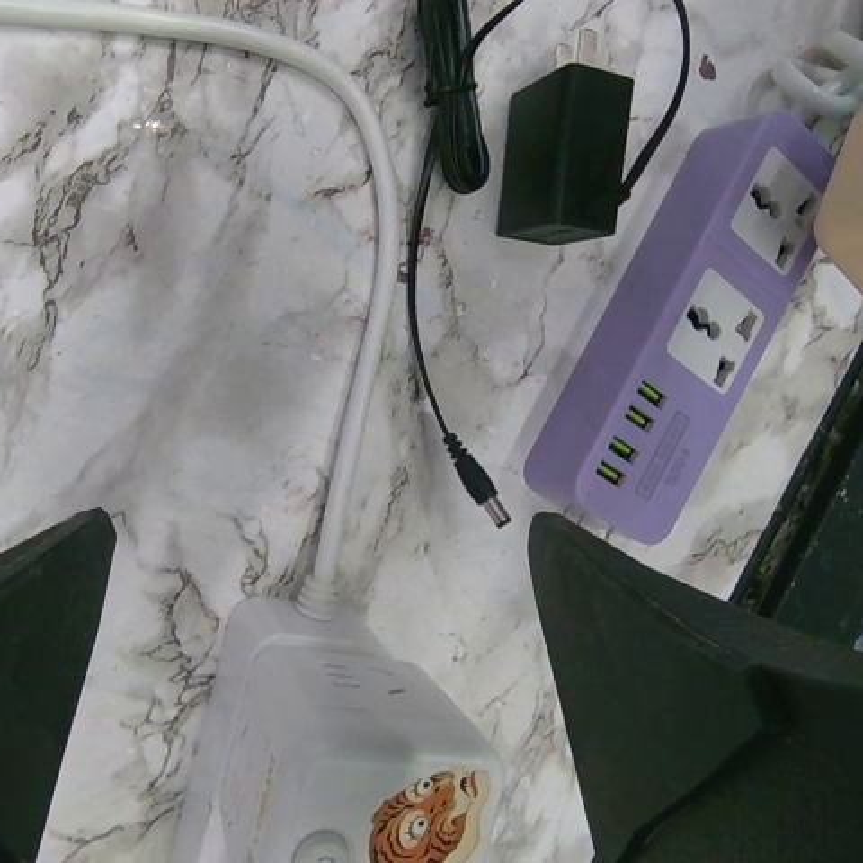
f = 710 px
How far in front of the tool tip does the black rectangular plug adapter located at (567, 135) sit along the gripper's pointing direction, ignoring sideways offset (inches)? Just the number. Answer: 5.0
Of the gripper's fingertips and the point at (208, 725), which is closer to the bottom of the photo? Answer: The point at (208, 725).
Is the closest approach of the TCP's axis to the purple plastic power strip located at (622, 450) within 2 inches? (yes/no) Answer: No.
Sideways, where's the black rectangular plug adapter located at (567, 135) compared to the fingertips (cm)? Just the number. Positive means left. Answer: -7.3
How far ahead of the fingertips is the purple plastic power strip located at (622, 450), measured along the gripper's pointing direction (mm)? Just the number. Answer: 72
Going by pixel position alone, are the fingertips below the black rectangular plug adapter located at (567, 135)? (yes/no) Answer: Yes.
